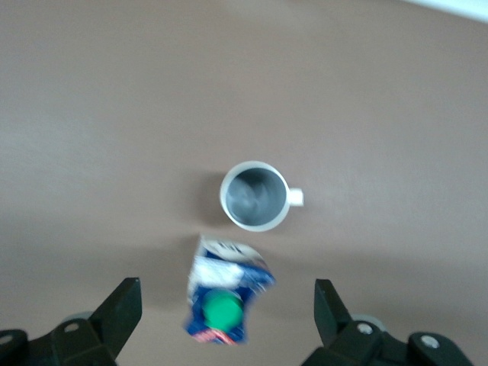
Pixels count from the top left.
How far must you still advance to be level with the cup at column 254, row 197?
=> ~28.6 centimeters.
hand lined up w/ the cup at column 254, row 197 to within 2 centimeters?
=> No.
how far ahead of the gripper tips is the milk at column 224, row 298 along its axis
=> ~13.4 centimeters.
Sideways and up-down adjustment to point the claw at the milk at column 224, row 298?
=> Left 1.2 centimeters and down 6.5 centimeters.
